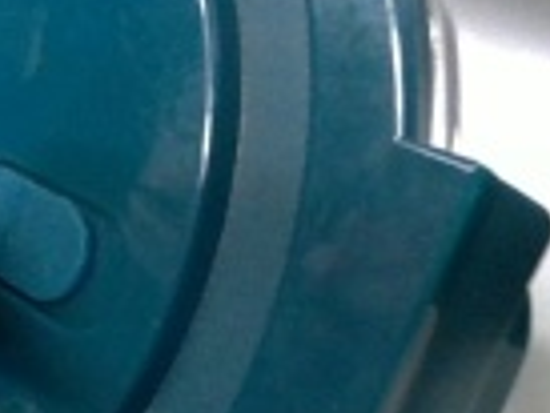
point (42, 346) range from camera:
10 cm
measured depth of point (283, 274):
8 cm
depth order point (543, 410) vs point (26, 246) - farther:
Point (543, 410)
point (34, 154) depth estimate:
10 cm
point (343, 394) camera distance:
8 cm
depth at point (142, 146):
9 cm
Distance (point (42, 346), point (283, 274)):
3 cm
